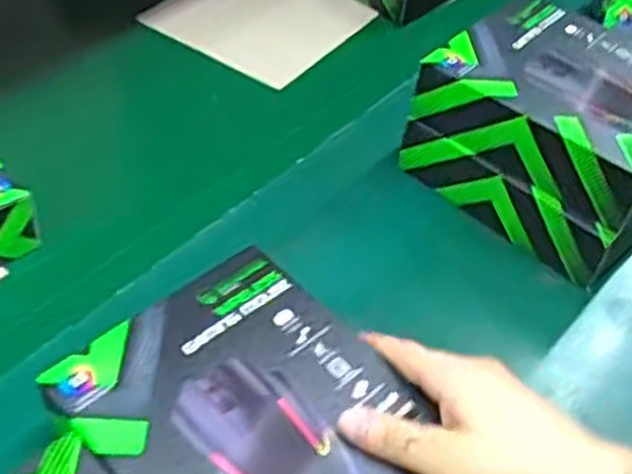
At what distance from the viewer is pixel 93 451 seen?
0.41m

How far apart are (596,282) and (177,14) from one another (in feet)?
1.55

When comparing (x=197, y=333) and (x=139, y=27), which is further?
(x=139, y=27)

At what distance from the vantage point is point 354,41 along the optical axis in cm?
79.0

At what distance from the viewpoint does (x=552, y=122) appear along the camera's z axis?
0.55m

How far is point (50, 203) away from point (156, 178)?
0.281 ft

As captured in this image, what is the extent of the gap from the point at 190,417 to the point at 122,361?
0.05 meters

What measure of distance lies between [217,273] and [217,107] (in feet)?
0.85

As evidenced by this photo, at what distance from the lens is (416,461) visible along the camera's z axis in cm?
40.7

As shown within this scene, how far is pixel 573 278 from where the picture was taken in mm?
586

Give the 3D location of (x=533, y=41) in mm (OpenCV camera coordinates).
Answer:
(169, -152, 613)

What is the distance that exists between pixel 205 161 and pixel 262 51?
0.496ft

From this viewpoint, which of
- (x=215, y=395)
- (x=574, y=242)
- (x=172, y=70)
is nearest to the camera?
(x=215, y=395)

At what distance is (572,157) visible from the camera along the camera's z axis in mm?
548

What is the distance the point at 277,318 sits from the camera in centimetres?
47.8

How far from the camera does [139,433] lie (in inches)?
16.56

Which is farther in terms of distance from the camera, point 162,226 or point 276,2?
point 276,2

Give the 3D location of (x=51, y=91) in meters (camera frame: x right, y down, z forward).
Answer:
(-0.227, -0.125, 0.679)

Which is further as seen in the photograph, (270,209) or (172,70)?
(172,70)

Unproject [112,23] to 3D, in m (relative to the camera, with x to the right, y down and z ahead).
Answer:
(-0.196, -0.205, 0.760)

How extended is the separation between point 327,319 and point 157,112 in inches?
12.20

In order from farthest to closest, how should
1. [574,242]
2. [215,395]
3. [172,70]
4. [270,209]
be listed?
[172,70]
[270,209]
[574,242]
[215,395]

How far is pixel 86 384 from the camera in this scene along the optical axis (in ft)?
1.43
